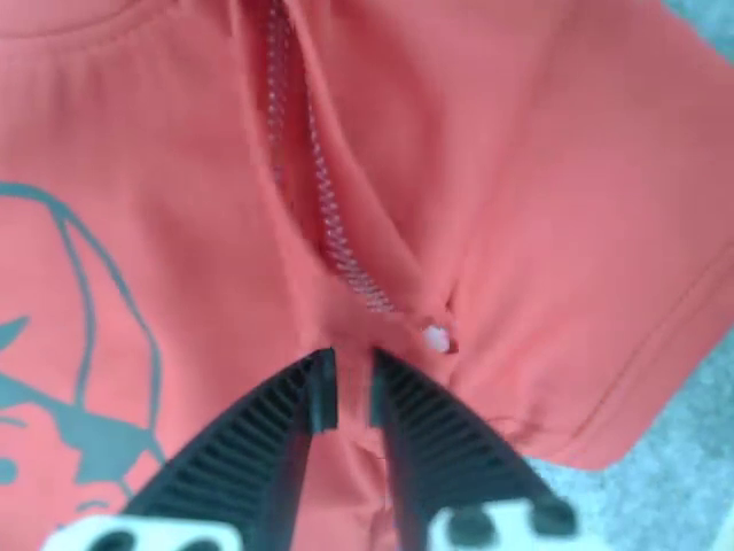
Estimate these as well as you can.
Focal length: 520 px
**What distance separates the red shirt near (551, 207) from the camera?
a: 6 centimeters
b: 15 centimeters
c: 9 centimeters**
b

**What's the distance to the spot at pixel (494, 256) from the camera position?
a: 40 centimeters
b: 24 centimeters
c: 15 centimeters
d: 66 centimeters**
c

**How far apart are the red shirt near (551, 207) and the spot at pixel (260, 91) in real space, point to point?
a: 8 centimeters
b: 5 centimeters**
a

**Is the spot at pixel (688, 200) at less than 30 centimeters from the camera?
a: No
b: Yes**
b

**distance from camera to the spot at pixel (670, 167)?
a: 7 centimeters
b: 15 centimeters
c: 30 centimeters**
b

**Between the spot at pixel (494, 256) and the spot at pixel (590, 184), how far is it?
a: 7 centimeters
b: 3 centimeters**
b

